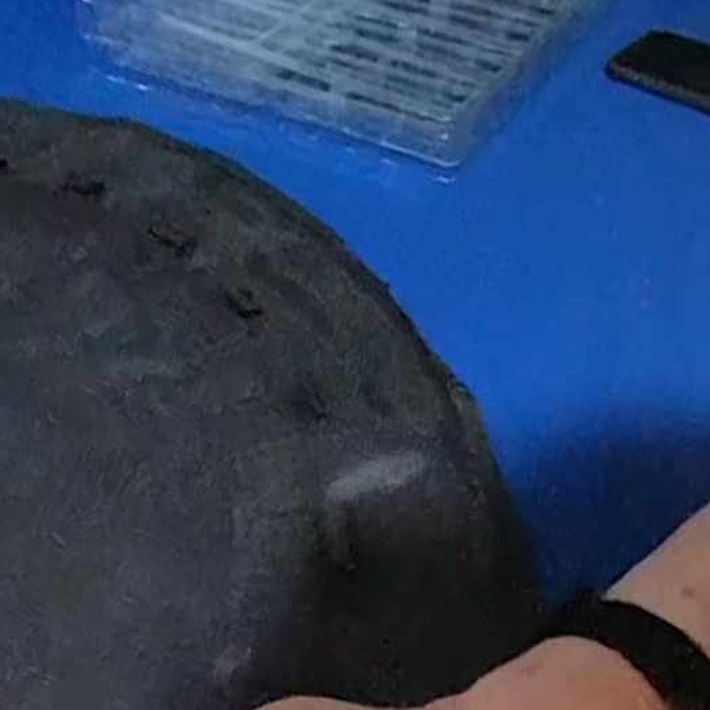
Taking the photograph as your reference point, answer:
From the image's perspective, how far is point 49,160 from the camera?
0.623 meters

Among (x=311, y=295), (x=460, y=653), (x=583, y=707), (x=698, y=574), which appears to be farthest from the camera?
(x=311, y=295)

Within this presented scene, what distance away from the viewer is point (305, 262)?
0.517 metres

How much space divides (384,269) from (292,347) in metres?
0.246

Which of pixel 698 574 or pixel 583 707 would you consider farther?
pixel 698 574

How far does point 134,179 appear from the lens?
23.37 inches

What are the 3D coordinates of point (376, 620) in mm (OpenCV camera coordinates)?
(9, 113, 384)

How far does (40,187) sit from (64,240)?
5.8 cm

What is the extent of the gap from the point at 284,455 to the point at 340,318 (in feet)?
0.277

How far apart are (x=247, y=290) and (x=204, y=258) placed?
4.2 centimetres

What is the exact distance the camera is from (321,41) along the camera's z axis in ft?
2.194

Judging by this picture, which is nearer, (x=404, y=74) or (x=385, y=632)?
(x=385, y=632)

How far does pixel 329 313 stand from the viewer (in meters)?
0.485

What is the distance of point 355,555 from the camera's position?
0.398 m

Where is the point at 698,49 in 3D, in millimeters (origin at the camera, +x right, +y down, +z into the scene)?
(256, -227, 656)

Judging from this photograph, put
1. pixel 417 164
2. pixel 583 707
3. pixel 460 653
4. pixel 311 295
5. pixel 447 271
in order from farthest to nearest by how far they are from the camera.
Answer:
pixel 447 271, pixel 417 164, pixel 311 295, pixel 460 653, pixel 583 707

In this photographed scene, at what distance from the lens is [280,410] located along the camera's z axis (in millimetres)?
452

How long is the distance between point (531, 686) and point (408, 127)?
0.412m

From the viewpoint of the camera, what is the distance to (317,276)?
0.508m

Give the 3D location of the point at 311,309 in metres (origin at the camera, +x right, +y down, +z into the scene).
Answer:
(-0.023, -0.025, 0.491)

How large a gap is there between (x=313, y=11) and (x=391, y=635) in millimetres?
497

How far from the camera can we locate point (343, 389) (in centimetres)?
44.7
